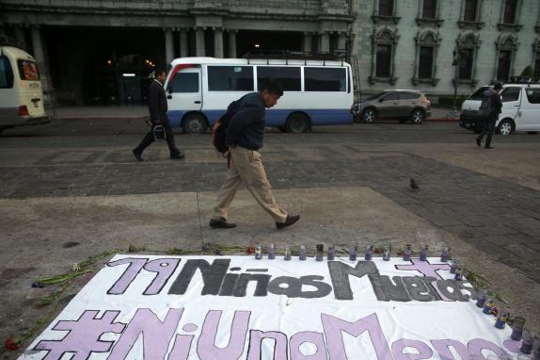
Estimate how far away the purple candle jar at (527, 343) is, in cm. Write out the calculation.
Edges: (529, 332), (525, 354)
Actual size ≈ 15.4 cm
Apparent size = √((529 - 525)² + (354 - 332)²) = 22 px
Focal length ≈ 440 px
Depth = focal length · actual size / apparent size = 440 · 15.4 / 22 = 308.0 cm
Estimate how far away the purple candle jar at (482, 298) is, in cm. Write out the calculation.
Edges: (482, 289), (480, 307)
Actual size ≈ 15.3 cm
Apparent size = √((482 - 480)² + (307 - 289)²) = 18 px
Depth = focal length · actual size / apparent size = 440 · 15.3 / 18 = 374.0 cm
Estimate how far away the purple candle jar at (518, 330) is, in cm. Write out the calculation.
Edges: (520, 316), (515, 340)
Actual size ≈ 17.3 cm
Apparent size = √((520 - 515)² + (340 - 316)²) = 25 px
Depth = focal length · actual size / apparent size = 440 · 17.3 / 25 = 304.5 cm
